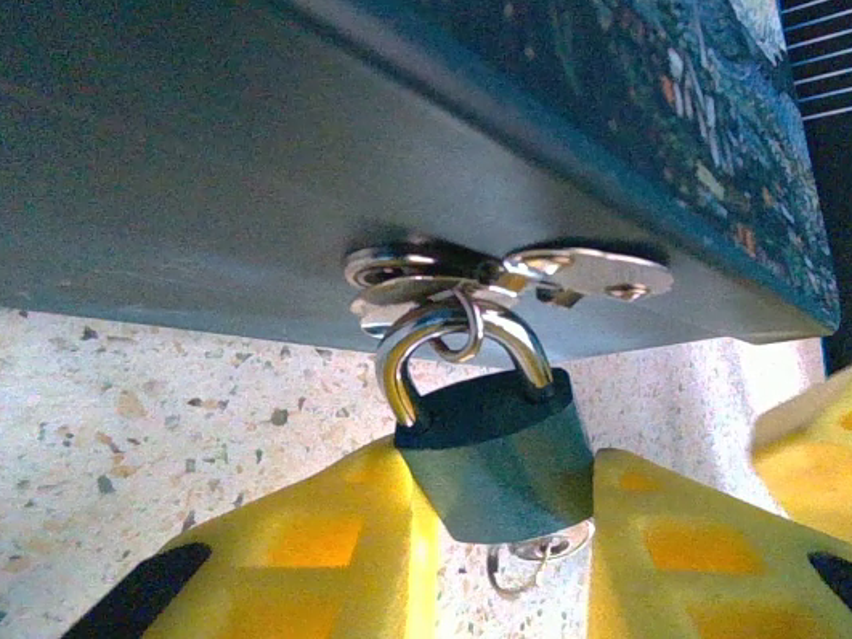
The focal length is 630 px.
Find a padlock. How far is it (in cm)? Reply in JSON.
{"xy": [496, 453], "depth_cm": 7.9}
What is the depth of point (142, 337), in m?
0.100
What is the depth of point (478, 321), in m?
0.071
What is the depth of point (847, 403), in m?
0.127
